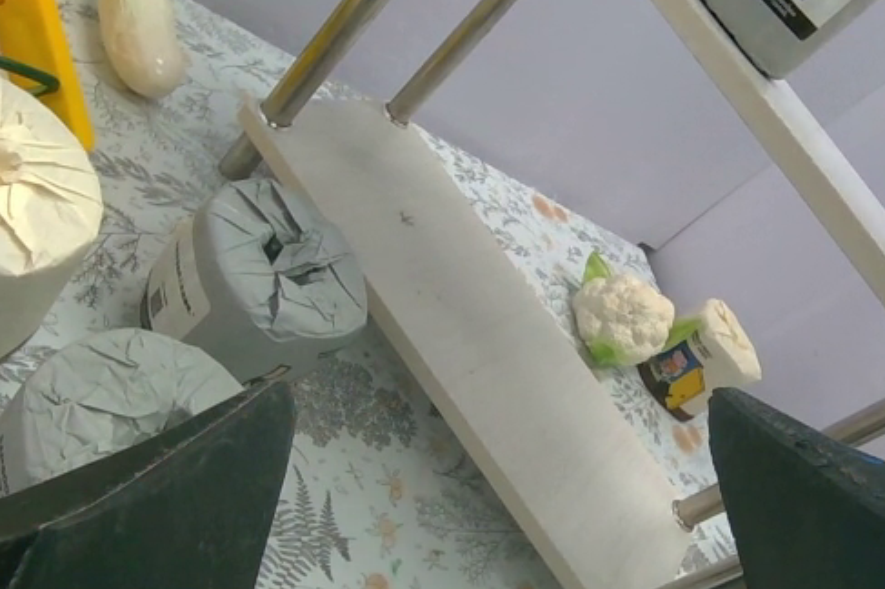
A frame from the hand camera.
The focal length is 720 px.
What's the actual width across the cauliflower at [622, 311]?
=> Around 11.8 cm.
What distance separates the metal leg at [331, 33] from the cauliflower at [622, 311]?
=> Around 44.6 cm.
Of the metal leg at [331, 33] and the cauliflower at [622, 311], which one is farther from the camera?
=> The cauliflower.
